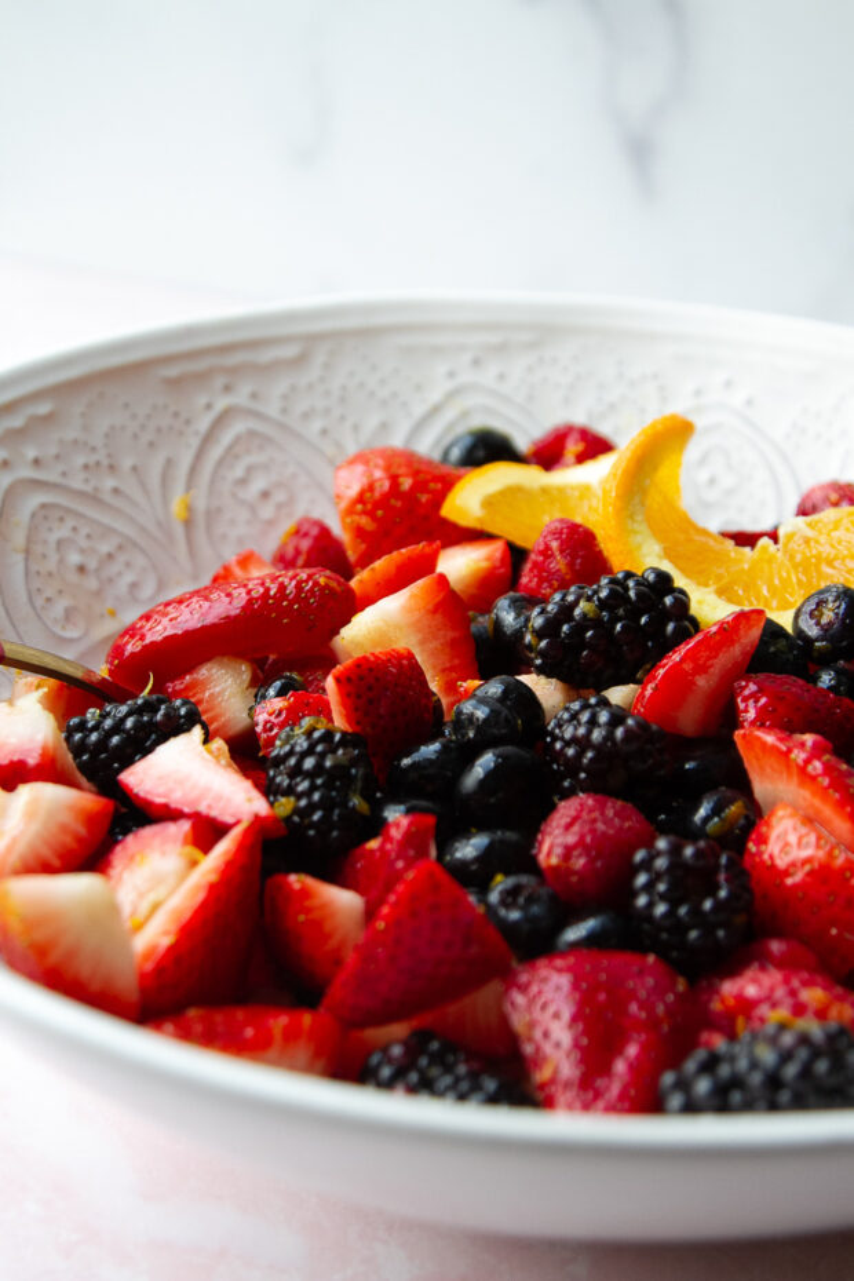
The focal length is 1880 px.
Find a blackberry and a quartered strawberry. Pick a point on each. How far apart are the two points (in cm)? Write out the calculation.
Blackberry: pixel (609, 628), depth ≈ 29.3 cm
Quartered strawberry: pixel (230, 624), depth ≈ 31.1 cm
Offset in the image plane ≈ 6.1 cm
Depth offset = 31.1 − 29.3 = 1.8 cm
Distance = √(offset in the image plane² + depth offset²) = √(6.1² + 1.8²) = 6.4 cm
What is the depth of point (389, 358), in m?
0.39
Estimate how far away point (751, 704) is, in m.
0.28
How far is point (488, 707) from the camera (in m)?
0.28
